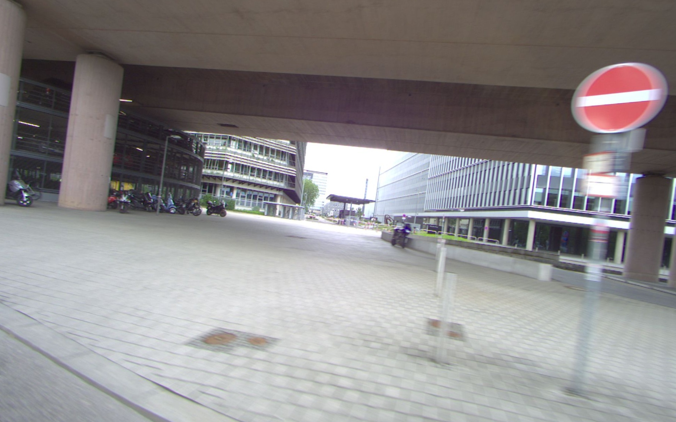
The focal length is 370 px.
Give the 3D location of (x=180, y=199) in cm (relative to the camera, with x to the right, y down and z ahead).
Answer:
(-1323, -90, 3067)

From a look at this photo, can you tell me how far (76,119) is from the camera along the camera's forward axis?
1748 cm

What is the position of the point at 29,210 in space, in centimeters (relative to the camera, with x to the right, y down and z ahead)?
(-1184, 0, 1394)

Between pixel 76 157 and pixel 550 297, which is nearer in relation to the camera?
pixel 550 297

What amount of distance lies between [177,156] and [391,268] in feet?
81.9

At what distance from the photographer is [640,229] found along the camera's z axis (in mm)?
25961

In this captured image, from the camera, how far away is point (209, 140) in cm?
6725

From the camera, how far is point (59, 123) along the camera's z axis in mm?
24377

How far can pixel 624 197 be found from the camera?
330 cm

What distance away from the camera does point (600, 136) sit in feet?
11.5

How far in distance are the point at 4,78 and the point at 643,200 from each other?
120 ft

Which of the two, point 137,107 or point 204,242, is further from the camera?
point 137,107

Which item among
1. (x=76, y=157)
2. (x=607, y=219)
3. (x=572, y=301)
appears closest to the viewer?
(x=607, y=219)

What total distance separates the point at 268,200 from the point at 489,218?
4270 centimetres

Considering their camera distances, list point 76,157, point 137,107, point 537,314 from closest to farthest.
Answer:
point 537,314, point 76,157, point 137,107

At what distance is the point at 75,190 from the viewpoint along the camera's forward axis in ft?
57.2

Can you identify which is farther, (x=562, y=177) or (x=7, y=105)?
(x=562, y=177)

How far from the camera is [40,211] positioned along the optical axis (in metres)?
14.1

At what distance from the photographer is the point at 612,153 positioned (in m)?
3.28

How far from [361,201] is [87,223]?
66842 mm

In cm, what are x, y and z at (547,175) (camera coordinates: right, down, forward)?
(2959, -484, 5207)

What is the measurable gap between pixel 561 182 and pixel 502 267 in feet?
153

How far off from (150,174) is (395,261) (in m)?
22.4
